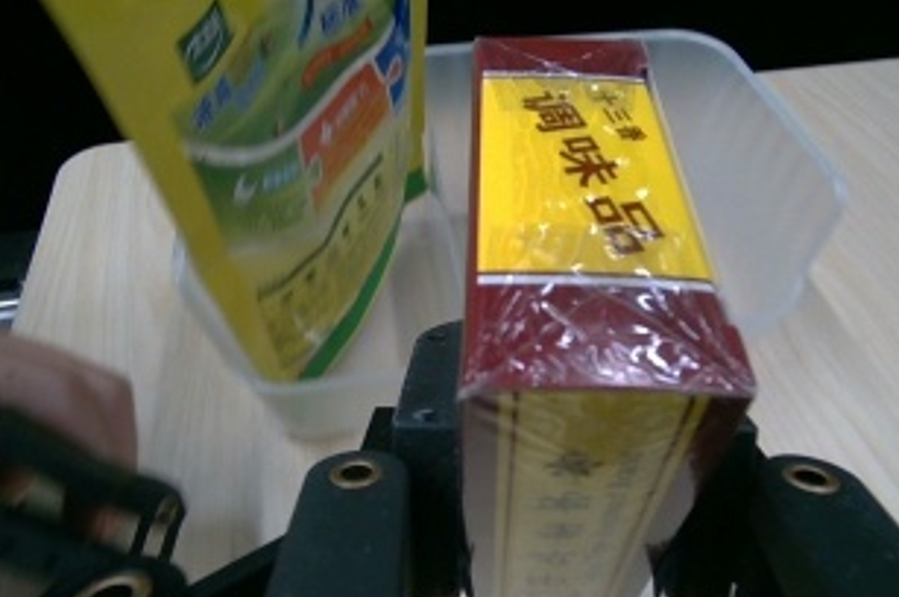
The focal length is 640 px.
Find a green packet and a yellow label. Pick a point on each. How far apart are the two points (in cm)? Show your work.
Green packet: at (253, 68), depth ≈ 15.4 cm
Yellow label: at (584, 200), depth ≈ 6.8 cm
Gap across the image ≈ 8.3 cm
Depth gap = 15.4 − 6.8 = 8.6 cm
Distance = √(gap across the image² + depth gap²) = √(8.3² + 8.6²) = 12.0 cm
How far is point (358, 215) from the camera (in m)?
0.233
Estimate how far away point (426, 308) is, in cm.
31.1
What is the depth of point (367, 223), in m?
0.243
